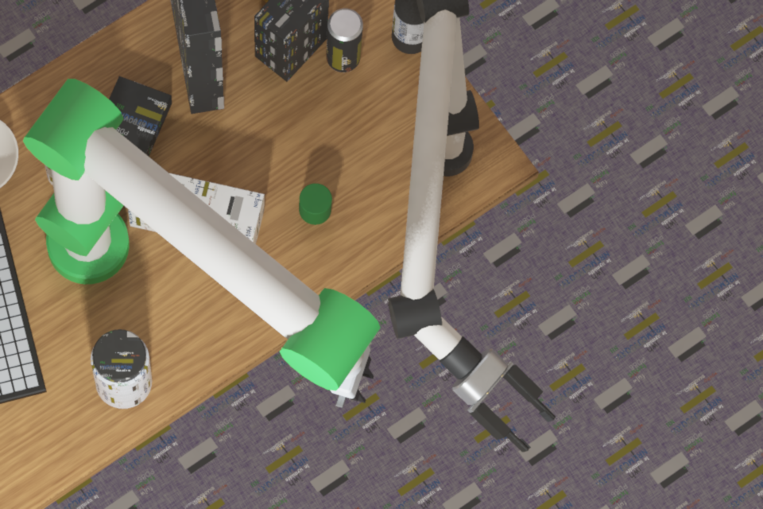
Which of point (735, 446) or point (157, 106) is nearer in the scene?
point (157, 106)

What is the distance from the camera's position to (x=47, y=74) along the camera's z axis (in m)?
4.518

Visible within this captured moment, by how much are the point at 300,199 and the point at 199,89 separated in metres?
0.223

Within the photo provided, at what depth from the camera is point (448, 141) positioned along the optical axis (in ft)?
14.402

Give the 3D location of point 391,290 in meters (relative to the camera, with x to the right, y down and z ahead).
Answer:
(0.018, 0.066, 5.351)

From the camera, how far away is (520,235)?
17.693 ft

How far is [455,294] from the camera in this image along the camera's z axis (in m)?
5.353

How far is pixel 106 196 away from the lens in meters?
4.241

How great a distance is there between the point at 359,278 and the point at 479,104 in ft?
1.108

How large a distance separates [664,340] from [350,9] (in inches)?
42.97

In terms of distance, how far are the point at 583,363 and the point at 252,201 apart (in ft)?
3.676

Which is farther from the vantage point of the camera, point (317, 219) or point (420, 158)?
point (317, 219)

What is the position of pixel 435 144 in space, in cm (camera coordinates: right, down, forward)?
(7.6, -15.5, 416.2)

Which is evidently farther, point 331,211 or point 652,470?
point 652,470

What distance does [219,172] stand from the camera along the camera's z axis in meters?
4.477

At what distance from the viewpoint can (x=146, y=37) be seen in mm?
4543

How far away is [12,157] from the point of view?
4449 mm
